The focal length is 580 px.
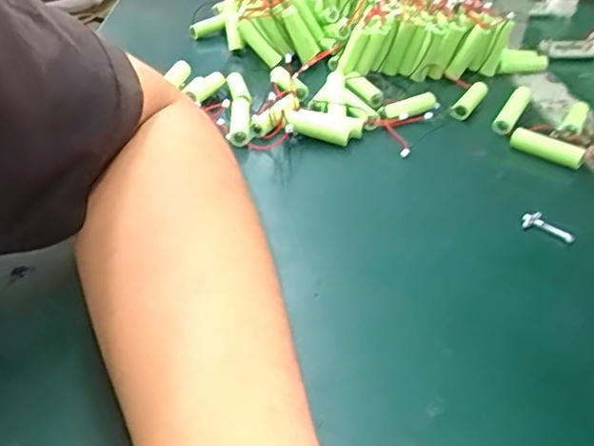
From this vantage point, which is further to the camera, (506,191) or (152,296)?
(506,191)

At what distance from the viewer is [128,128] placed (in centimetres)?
26.6

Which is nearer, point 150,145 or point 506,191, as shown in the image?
point 150,145

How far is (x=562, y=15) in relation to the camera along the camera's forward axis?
0.799m

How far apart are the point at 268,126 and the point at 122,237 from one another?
0.198 metres

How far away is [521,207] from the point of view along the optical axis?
371 millimetres

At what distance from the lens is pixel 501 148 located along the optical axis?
1.463 ft

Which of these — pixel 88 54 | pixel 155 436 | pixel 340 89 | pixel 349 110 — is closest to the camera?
pixel 155 436

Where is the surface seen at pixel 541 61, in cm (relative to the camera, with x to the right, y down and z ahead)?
(24.0, -15.8, 57.3)

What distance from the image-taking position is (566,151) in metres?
0.416

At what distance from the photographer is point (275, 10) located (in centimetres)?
53.7

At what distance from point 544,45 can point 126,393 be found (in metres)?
0.598

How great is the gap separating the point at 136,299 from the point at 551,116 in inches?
16.16

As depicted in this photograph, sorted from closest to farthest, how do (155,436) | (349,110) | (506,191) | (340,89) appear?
(155,436) < (506,191) < (349,110) < (340,89)

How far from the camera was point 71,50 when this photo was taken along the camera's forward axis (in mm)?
240

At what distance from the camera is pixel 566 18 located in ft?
2.668

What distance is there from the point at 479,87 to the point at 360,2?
0.146m

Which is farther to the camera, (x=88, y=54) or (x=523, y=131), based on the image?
(x=523, y=131)

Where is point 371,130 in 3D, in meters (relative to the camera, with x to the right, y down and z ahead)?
(0.058, -0.072, 0.452)

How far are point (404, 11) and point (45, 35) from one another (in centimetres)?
37.6

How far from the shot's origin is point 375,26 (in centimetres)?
51.8

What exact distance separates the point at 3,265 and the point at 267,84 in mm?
268

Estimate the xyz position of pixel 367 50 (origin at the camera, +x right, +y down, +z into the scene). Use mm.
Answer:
(64, -156, 529)
